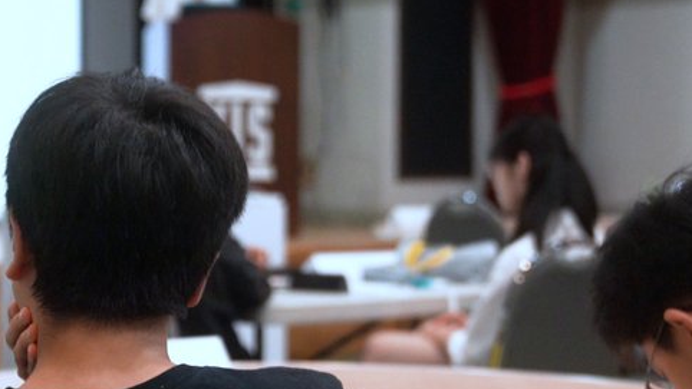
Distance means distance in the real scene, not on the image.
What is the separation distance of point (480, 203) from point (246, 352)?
2.09 meters

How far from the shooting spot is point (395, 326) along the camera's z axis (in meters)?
6.51

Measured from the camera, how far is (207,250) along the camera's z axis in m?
1.14

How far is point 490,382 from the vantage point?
8.14 feet

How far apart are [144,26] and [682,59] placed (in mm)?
2984

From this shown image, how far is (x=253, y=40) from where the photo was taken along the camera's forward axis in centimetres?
656

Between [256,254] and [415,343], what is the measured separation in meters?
0.58

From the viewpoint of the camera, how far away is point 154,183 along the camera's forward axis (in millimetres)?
1095

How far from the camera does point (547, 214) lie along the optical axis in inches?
148

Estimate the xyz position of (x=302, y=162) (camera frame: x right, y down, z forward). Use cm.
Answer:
(-26, -18, 847)

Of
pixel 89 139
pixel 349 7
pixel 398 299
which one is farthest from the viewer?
pixel 349 7

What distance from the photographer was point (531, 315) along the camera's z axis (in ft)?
10.1

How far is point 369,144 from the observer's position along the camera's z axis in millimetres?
8107

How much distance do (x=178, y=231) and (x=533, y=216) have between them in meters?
2.73

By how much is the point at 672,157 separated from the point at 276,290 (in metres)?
4.86

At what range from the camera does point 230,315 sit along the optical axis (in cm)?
354

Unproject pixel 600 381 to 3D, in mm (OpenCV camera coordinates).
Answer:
(432, 319, 2530)

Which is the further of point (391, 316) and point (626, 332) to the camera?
point (391, 316)

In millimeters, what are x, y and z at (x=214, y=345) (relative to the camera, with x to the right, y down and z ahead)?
(-194, 222, 2134)

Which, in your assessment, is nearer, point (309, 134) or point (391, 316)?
point (391, 316)

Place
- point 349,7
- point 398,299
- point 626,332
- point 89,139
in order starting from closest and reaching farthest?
point 89,139 < point 626,332 < point 398,299 < point 349,7

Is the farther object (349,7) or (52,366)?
(349,7)

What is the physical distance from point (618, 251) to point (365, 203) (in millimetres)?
6589
